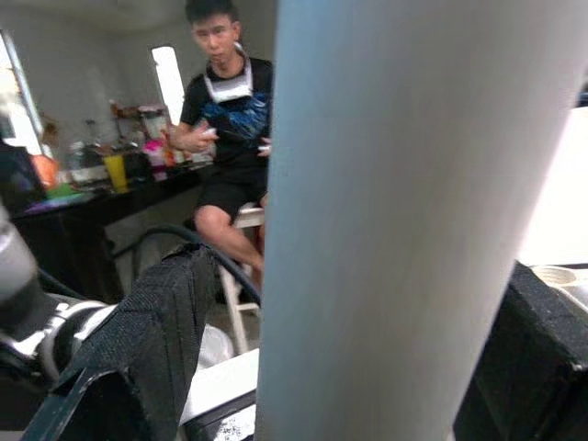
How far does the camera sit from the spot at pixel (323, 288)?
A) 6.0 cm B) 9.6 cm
A
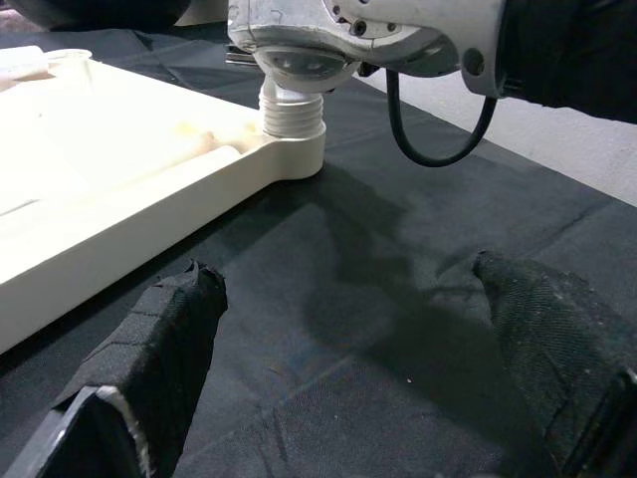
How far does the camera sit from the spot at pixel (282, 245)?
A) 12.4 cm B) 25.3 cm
B
